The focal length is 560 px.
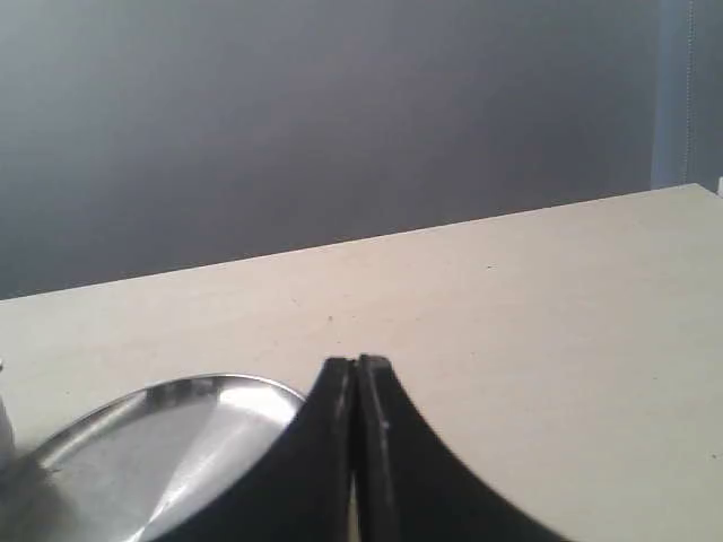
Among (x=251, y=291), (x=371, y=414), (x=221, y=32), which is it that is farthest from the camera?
(x=221, y=32)

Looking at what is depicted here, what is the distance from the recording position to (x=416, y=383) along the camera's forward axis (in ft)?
1.44

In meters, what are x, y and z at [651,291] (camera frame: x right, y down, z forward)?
(0.254, 0.038, 0.490)

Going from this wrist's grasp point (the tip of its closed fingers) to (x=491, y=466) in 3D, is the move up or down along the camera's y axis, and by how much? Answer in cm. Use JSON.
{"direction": "down", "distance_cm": 10.5}

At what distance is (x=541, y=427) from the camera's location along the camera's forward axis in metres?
0.37

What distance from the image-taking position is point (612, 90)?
0.87m

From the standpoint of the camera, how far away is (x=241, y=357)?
1.687 ft

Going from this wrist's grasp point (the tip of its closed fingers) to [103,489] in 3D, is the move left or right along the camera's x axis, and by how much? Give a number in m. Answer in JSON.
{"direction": "left", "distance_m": 0.182}

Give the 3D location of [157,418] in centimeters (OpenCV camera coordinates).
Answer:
(-16.4, 13.8, 45.5)

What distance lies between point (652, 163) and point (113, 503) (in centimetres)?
90.7

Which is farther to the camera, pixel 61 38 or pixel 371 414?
pixel 61 38

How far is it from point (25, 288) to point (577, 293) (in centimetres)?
97.9

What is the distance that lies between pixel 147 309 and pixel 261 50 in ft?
1.44

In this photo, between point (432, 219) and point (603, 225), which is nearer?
point (603, 225)

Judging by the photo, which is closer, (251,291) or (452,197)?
(251,291)

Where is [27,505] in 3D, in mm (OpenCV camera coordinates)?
(-234, 182, 396)

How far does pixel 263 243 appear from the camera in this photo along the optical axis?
1013mm

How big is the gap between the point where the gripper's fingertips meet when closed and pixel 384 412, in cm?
3.0

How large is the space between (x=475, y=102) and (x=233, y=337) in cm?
55.6

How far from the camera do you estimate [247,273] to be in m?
0.67

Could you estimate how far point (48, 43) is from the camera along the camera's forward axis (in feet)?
2.76

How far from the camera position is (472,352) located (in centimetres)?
45.8

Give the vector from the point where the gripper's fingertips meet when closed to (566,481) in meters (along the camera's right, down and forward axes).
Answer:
(0.122, 0.106, 0.211)

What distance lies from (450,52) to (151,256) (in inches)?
24.64

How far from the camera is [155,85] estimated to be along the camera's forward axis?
0.87m

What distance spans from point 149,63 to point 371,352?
623 millimetres

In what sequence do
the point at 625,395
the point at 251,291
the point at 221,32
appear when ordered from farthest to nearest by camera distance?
1. the point at 221,32
2. the point at 251,291
3. the point at 625,395
